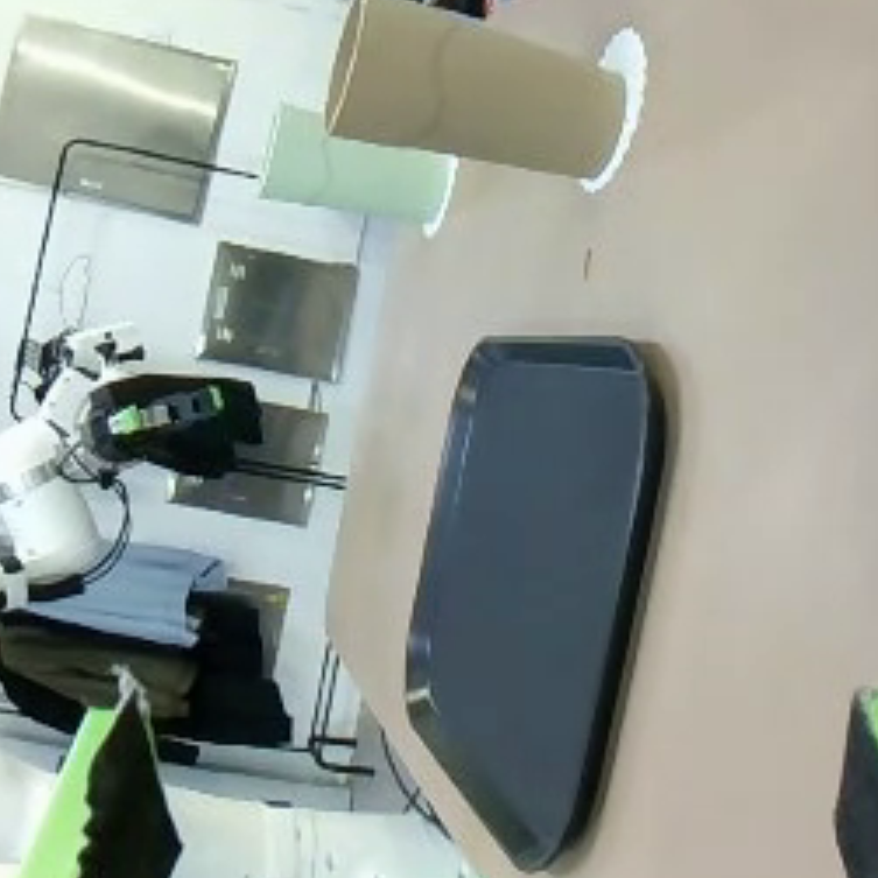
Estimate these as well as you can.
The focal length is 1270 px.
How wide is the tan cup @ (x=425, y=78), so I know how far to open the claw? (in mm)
Something like 69 millimeters.
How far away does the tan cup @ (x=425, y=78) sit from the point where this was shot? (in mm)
Maybe 651 millimeters.
